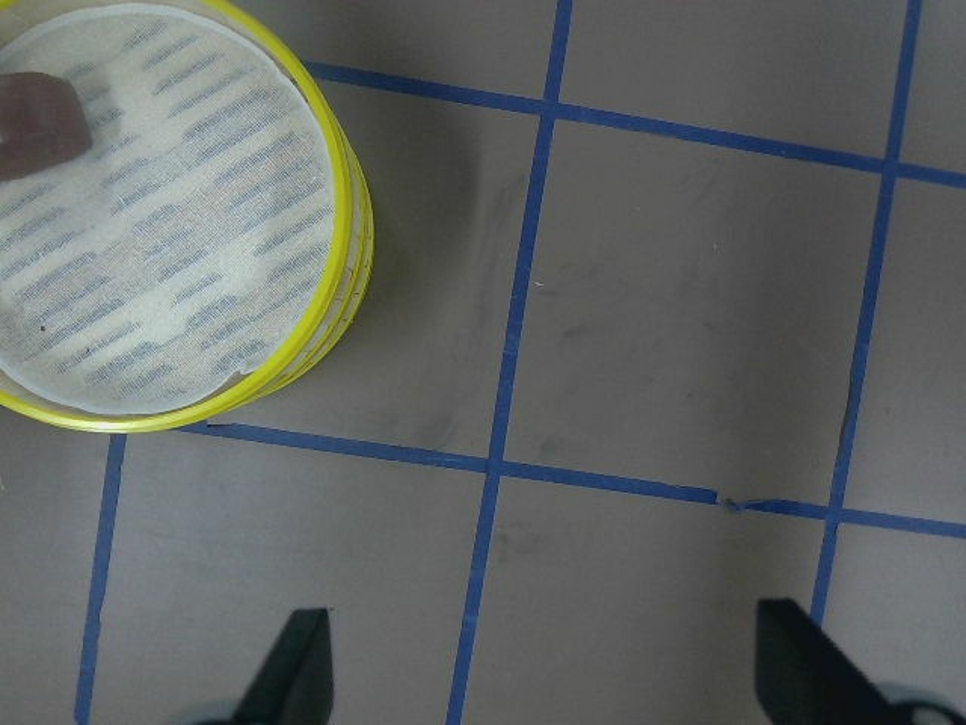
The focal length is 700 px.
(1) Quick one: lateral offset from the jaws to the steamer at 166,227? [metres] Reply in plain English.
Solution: The off-center distance of the steamer at 166,227 from the gripper centerline is 0.179 m left.
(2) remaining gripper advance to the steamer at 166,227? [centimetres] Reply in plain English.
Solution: In the gripper's forward direction, the gap from the tips to the steamer at 166,227 measures 21.3 cm.
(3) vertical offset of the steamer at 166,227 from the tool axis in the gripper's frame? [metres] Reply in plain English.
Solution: The up/down move of the end effector in its own frame that lines it up with the steamer at 166,227 is 0.109 m up.
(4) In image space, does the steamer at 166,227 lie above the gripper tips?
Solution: Yes.
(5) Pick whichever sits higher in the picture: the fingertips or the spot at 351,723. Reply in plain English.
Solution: In the picture, the fingertips appear higher than the spot at 351,723.
